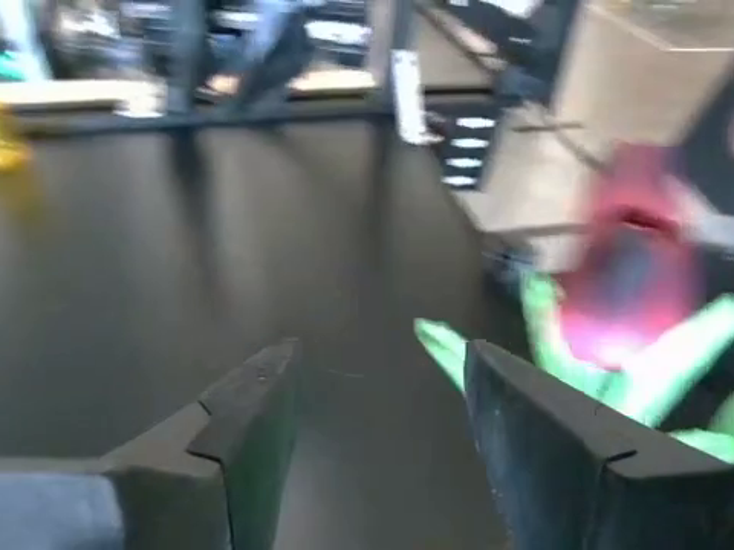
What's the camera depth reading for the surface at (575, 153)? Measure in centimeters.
Approximately 263 centimeters.

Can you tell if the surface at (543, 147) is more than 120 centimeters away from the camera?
yes

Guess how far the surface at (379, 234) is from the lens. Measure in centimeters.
Close to 64 centimeters.

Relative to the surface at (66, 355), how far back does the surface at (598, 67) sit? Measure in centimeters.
The surface at (598, 67) sits 307 centimeters further back.

